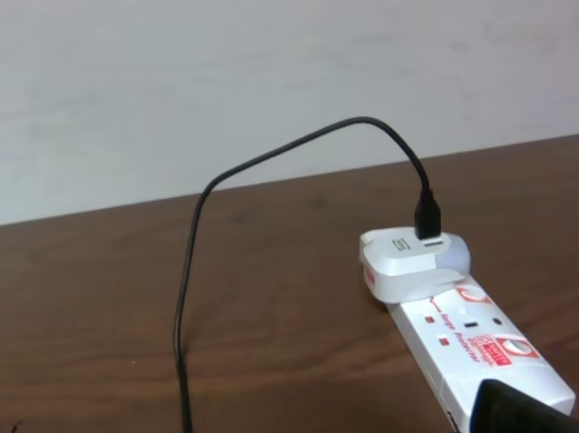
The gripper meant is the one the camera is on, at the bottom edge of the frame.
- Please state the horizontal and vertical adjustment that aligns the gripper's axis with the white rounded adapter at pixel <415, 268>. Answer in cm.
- 13.1 cm to the right, 6.8 cm down
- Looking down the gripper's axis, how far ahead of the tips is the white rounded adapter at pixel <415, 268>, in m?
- 0.219 m
